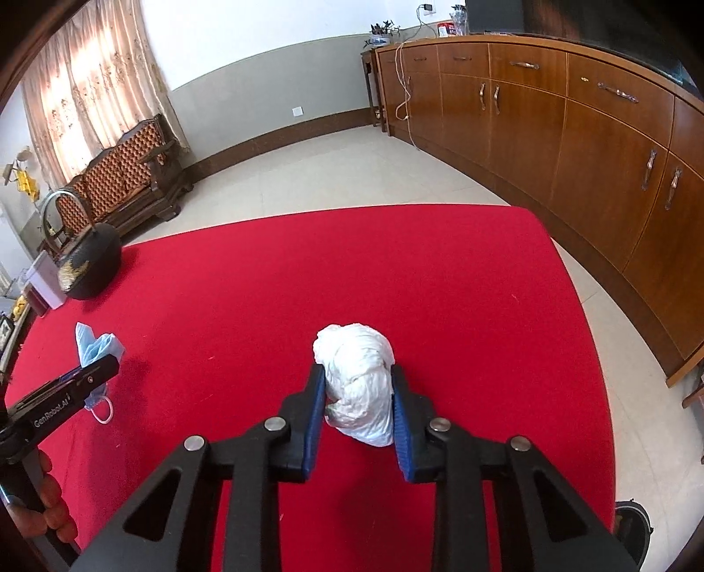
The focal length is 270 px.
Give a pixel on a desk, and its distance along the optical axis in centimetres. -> (352, 273), 19.7 centimetres
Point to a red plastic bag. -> No red plastic bag visible.
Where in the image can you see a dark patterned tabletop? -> Not visible.
